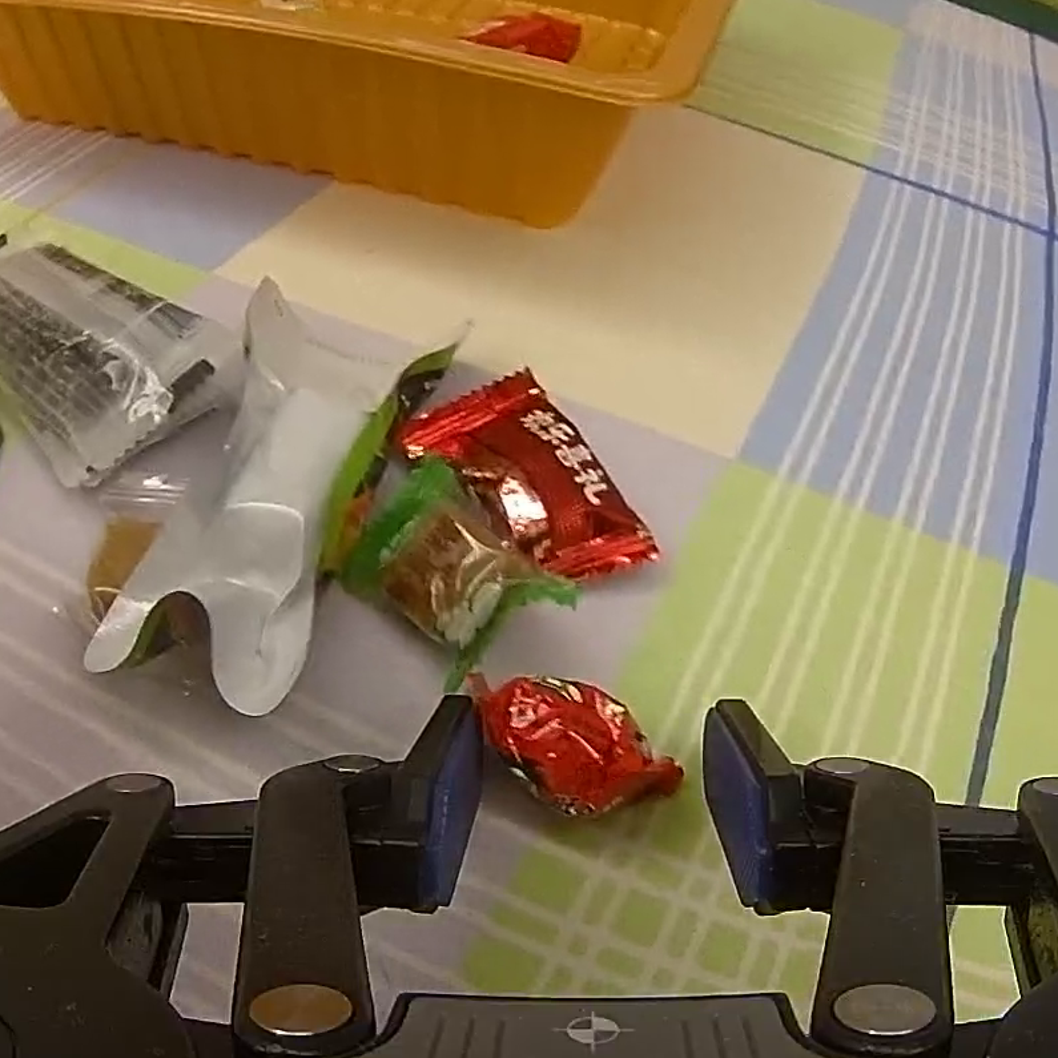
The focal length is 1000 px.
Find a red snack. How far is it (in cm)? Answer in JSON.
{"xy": [515, 449], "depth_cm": 20.1}
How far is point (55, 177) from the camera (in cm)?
27.4
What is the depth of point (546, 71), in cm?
21.9
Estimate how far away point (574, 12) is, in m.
0.385
